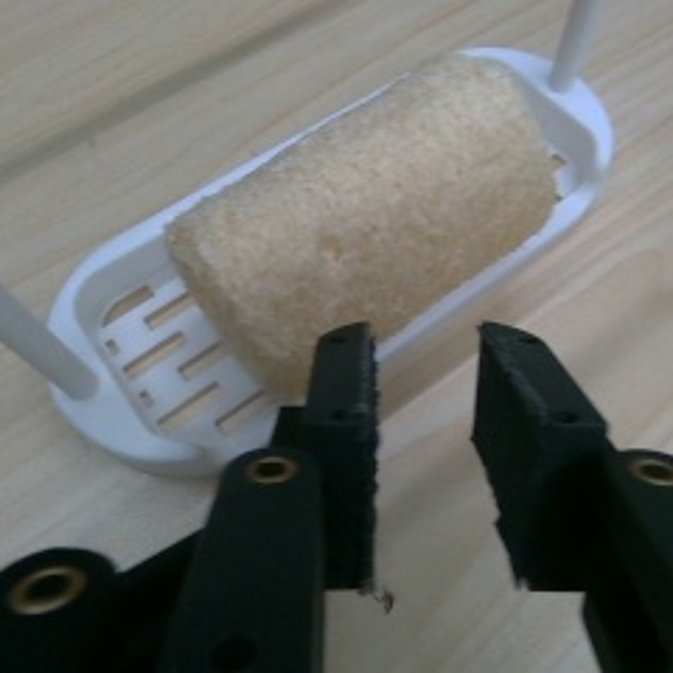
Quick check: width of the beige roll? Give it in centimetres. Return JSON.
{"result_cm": 4.6}
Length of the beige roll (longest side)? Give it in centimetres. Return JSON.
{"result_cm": 8.4}
